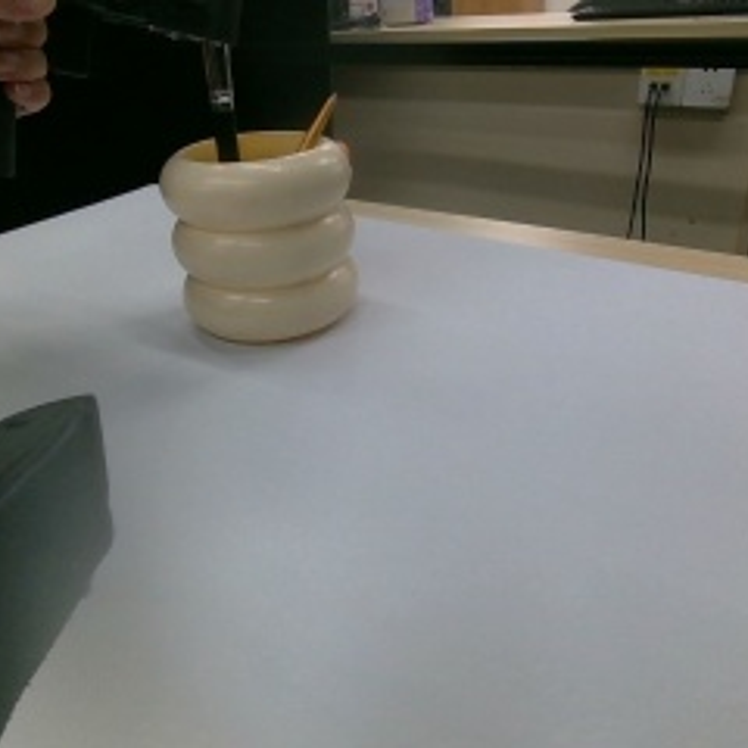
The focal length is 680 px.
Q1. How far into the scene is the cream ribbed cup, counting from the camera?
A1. Approx. 0.340 metres.

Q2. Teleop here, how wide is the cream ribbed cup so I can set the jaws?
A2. Approx. 0.097 metres.

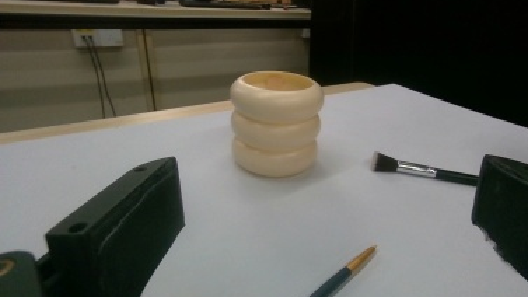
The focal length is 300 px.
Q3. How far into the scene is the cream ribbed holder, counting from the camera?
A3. Approx. 0.296 metres.

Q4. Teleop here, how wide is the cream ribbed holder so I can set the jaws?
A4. Approx. 0.096 metres.

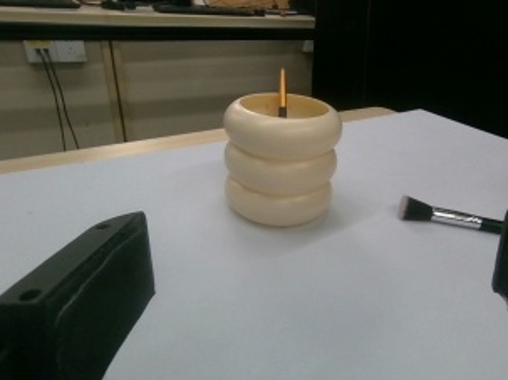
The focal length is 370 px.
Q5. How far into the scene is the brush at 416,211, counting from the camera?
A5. Approx. 0.348 metres.

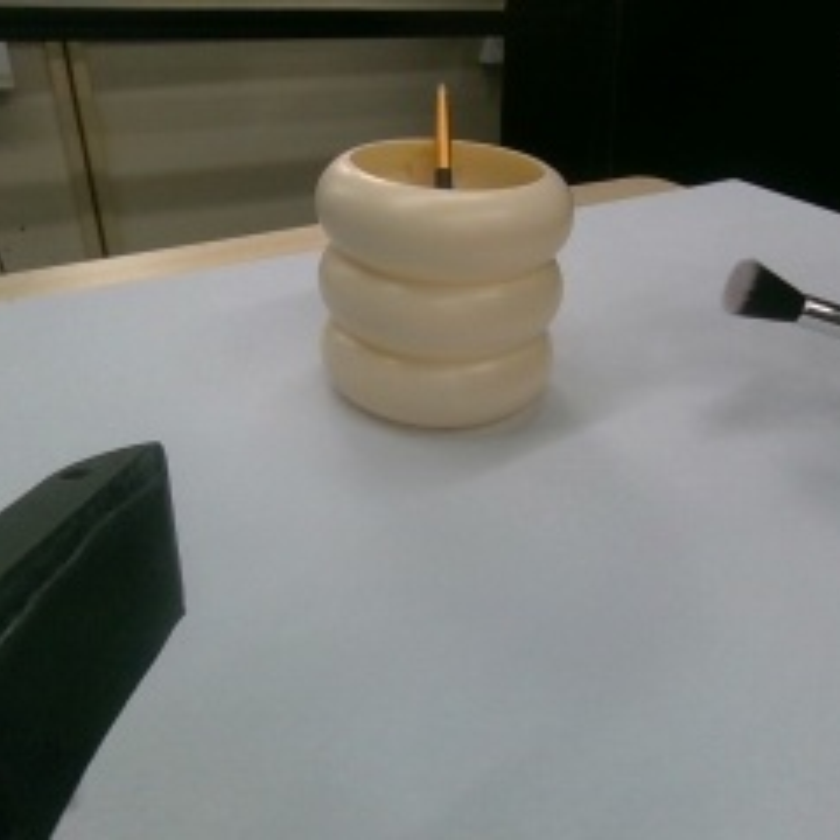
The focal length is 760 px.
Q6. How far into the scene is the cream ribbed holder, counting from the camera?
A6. Approx. 0.275 metres.

